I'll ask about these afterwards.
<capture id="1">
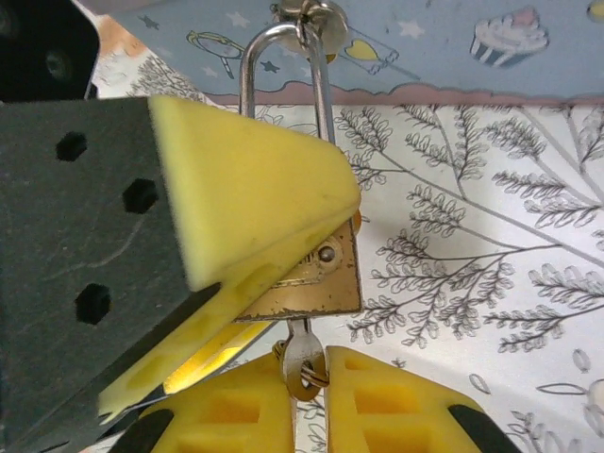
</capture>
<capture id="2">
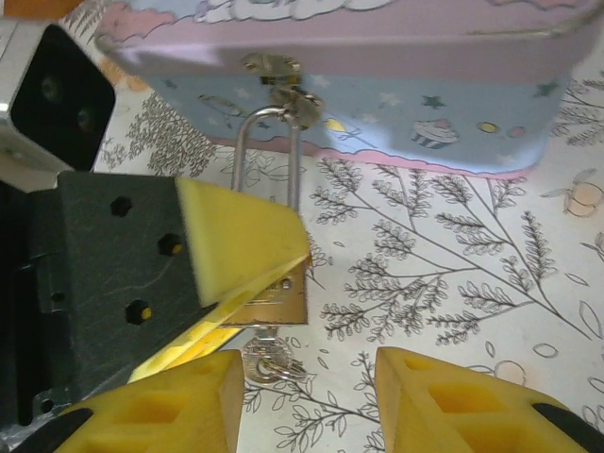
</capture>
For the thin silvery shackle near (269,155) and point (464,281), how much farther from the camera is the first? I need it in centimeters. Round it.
About 6 centimetres.

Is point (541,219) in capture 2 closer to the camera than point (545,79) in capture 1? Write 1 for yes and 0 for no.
0

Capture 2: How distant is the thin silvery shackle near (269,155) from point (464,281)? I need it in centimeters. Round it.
About 11 centimetres.

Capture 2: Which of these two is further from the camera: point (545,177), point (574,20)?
Point (545,177).

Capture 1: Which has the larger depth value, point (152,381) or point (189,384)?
Point (189,384).

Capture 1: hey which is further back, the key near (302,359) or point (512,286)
Point (512,286).

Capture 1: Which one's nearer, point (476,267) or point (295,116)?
Point (476,267).

